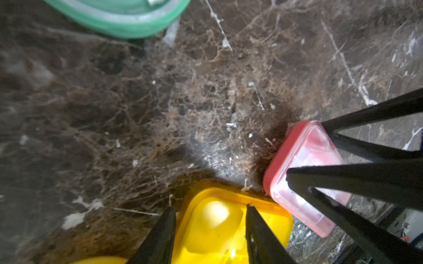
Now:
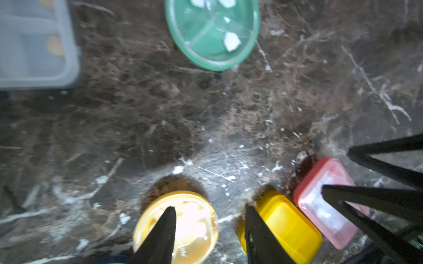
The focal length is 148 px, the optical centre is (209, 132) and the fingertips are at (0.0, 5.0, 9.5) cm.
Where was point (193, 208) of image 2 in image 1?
out of view
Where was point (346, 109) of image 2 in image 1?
[326, 104]
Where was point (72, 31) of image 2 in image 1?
out of view
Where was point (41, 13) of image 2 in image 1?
out of view
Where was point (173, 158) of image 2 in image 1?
[60, 202]
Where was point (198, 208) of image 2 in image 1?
out of view
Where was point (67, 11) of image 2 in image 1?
out of view
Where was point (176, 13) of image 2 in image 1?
out of view
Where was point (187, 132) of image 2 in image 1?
[84, 153]
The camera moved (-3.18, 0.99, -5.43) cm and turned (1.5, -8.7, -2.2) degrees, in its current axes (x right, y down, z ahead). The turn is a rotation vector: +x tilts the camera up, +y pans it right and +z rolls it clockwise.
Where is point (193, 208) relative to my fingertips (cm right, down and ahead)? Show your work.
Same point in image 1: out of view, so can't triangulate
Estimated depth ≈ 13.7 cm
Right of the camera ≈ -1.5 cm
Down from the camera ≈ 6.6 cm
Offset = (right, down, depth) - fingertips = (-1.5, 6.6, 13.7) - (0.0, 5.0, 9.5) = (-1.5, 1.6, 4.2) cm
Between the fingers? no
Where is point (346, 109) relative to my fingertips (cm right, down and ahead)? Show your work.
Same point in image 1: (326, 104)
Lens distortion: small
With the camera's turn undone = (326, 104) rotated by (-1.5, 8.7, 2.2) degrees = (368, 110)
Shift in x = 368 - 346 = 22 px
Pixels from centre = 368 - 209 = 159 px
Depth = (focal length × move right - pixels from centre × move ahead) / shift = (148 × (-3.18) - 159 × (-5.43)) / 22 = (-470.64 - (-863.37)) / 22 = 392.73 / 22 = 17.9 cm
Right of the camera ≈ 16.6 cm
Down from the camera ≈ -2.6 cm
Offset = (right, down, depth) - fingertips = (16.6, -2.6, 17.9) - (0.0, 5.0, 9.5) = (16.6, -7.6, 8.4) cm
Between the fingers? no
